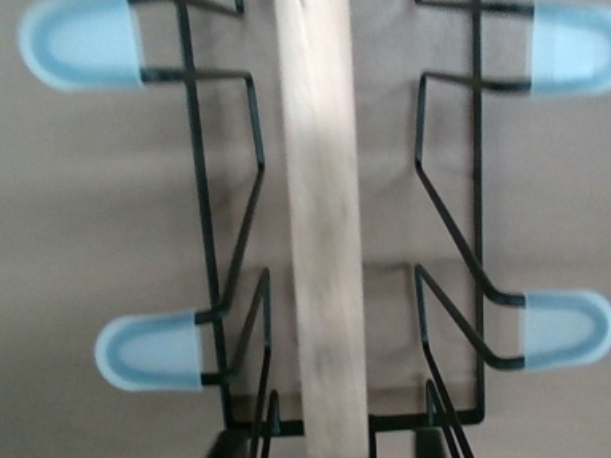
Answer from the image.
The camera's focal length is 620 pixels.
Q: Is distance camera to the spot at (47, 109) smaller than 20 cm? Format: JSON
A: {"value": false}
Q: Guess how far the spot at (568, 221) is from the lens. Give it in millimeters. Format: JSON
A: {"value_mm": 291}
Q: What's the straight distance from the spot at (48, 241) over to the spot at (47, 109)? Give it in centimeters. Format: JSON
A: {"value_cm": 6.3}
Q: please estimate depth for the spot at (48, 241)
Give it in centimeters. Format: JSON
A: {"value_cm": 31.2}
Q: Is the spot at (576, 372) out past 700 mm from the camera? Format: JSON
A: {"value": false}
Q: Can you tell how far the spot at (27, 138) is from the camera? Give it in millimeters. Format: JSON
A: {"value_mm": 300}
